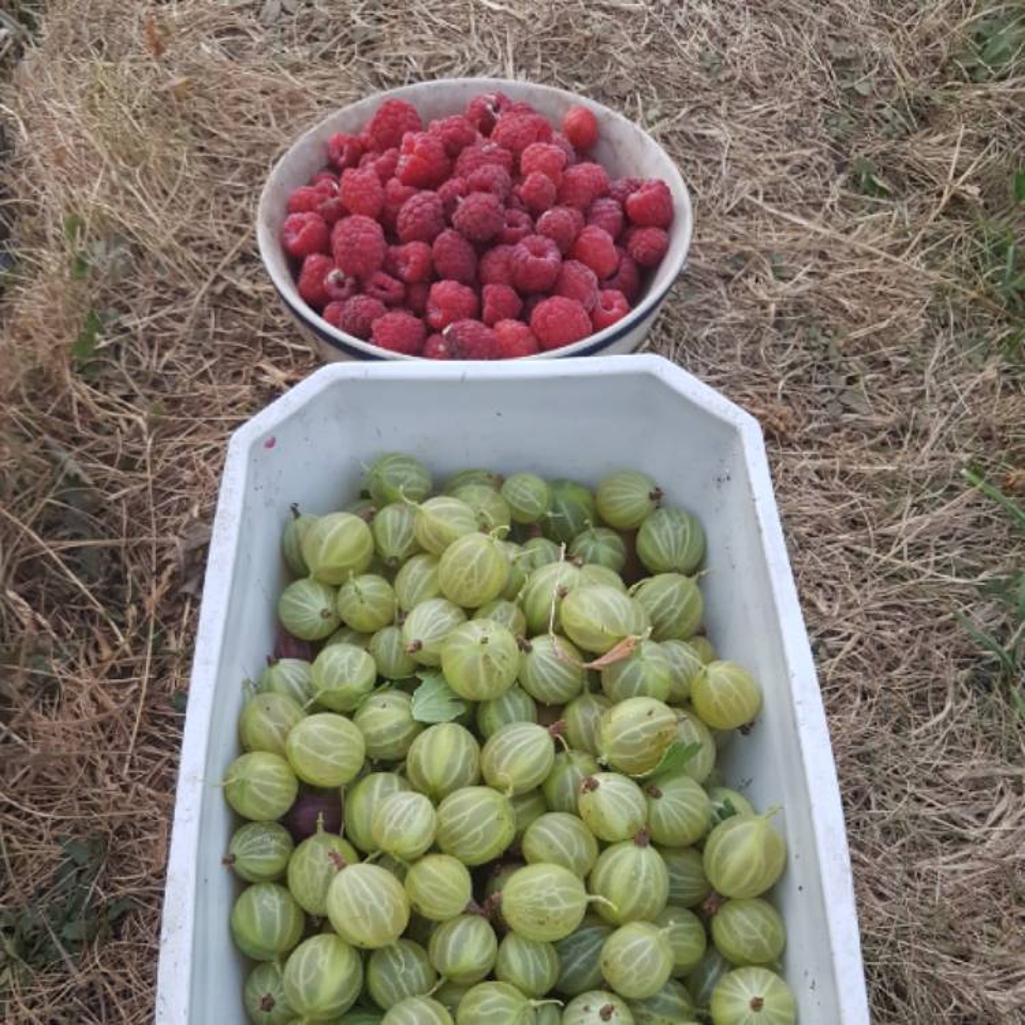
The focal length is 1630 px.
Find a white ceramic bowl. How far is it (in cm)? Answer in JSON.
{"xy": [442, 103], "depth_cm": 66.3}
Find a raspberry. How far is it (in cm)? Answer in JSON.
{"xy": [358, 245], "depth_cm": 60.1}
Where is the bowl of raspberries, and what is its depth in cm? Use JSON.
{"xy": [474, 226], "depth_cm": 59.6}
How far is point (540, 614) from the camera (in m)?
0.492
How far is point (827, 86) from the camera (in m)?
0.832
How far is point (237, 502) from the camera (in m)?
0.484
